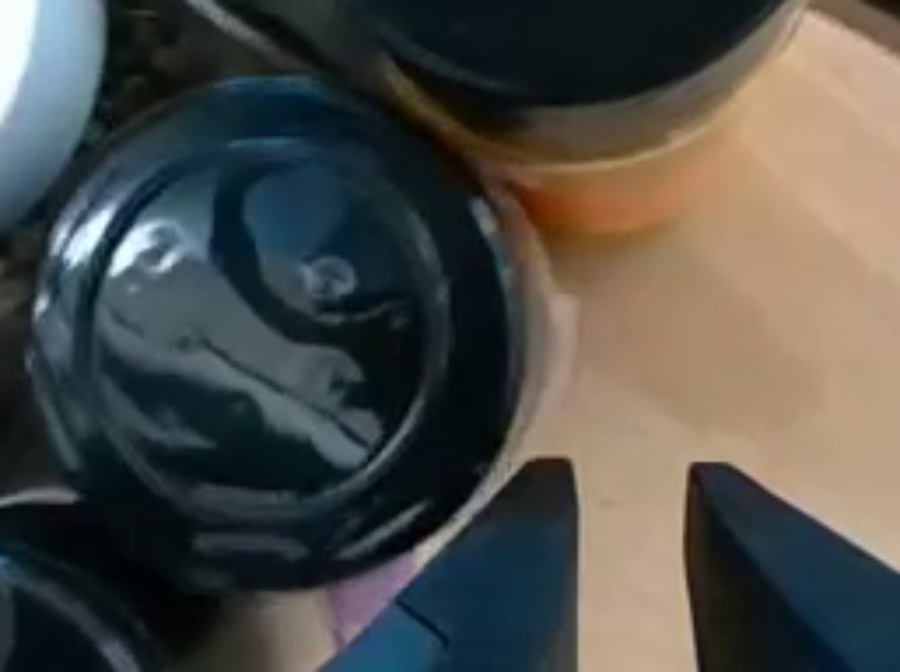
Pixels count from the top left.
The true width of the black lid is 4.2 cm.
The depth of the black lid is 9.1 cm.
